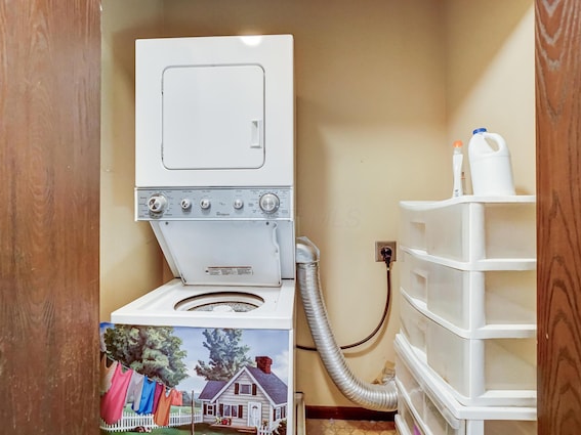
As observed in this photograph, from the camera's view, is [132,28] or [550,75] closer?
[550,75]

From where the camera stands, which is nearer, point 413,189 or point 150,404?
point 150,404

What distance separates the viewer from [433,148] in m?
1.78

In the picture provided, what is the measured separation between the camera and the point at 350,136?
1.80m

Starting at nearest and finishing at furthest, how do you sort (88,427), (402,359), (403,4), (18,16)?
(18,16) < (88,427) < (402,359) < (403,4)

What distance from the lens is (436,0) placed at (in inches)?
69.5

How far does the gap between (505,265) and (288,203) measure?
2.60 ft

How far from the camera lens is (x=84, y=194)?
2.88ft

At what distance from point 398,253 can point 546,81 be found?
3.92ft

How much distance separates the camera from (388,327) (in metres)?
1.79

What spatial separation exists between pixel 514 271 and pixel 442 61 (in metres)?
1.40

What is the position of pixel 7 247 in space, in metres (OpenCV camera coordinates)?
(-0.60, 0.06, 0.64)

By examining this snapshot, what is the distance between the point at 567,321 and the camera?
2.14ft

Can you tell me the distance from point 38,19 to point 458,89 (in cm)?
177

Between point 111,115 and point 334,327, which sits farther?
point 334,327

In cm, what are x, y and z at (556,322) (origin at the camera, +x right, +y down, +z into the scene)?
(62, 24, 68)

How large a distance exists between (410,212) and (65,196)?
127 cm

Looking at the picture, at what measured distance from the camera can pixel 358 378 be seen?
167 cm

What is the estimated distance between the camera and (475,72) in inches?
56.3

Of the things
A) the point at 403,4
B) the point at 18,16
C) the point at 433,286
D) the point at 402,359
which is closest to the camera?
the point at 18,16

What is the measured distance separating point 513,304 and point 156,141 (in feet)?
4.82

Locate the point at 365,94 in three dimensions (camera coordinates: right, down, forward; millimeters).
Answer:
(452, -741, 1796)

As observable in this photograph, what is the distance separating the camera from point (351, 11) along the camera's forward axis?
1.79 metres
